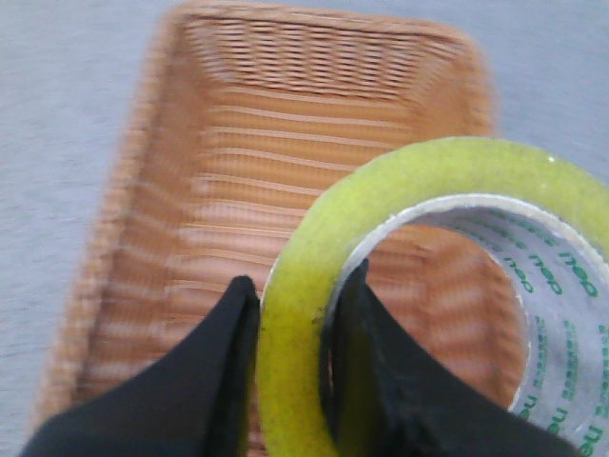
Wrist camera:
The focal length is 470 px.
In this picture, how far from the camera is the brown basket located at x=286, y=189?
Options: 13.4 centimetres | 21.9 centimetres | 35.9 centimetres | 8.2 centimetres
35.9 centimetres
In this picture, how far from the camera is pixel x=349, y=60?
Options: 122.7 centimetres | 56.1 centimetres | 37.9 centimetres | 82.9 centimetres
37.9 centimetres
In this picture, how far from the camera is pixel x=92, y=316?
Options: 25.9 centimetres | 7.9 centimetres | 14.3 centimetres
25.9 centimetres
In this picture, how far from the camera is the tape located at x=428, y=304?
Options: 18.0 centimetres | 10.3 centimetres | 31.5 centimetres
31.5 centimetres
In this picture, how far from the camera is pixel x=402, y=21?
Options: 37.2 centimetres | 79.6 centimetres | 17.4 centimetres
37.2 centimetres
